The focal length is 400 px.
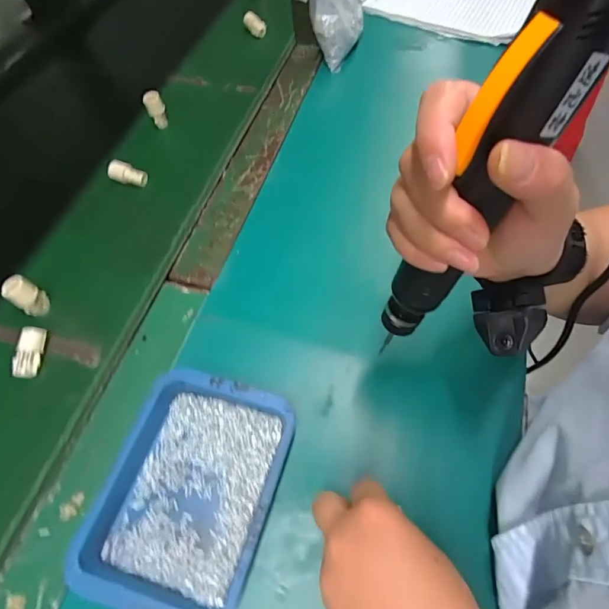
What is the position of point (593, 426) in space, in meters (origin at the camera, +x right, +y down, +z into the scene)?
(0.156, 0.066, 0.209)

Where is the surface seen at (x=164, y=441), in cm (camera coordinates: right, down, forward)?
(-11.1, 11.0, 34.0)

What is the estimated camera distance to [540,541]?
0.238 meters

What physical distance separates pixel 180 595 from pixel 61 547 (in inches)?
3.76

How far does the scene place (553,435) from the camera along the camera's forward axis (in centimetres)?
23.7

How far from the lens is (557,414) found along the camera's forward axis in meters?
0.242

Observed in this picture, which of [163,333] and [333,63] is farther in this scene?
[333,63]

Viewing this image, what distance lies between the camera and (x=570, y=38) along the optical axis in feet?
0.399

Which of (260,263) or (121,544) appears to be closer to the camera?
(121,544)

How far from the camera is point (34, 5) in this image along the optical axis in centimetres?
67.4

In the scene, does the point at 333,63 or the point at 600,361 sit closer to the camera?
the point at 600,361

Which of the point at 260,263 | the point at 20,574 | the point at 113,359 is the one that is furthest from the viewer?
the point at 260,263

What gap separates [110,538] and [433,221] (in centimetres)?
31.6

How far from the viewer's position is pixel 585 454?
0.207m

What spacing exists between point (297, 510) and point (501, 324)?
207mm

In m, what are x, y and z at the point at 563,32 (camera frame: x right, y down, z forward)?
(0.084, -0.088, 0.121)

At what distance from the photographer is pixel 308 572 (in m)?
0.297

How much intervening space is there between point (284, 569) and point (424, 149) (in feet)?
0.975

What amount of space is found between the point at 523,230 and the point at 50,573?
1.249ft

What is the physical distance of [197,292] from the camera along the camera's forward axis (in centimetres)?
40.9

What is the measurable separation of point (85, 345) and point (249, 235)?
193 millimetres

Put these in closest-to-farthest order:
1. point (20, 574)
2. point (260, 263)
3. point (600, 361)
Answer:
1. point (600, 361)
2. point (20, 574)
3. point (260, 263)

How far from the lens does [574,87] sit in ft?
0.436
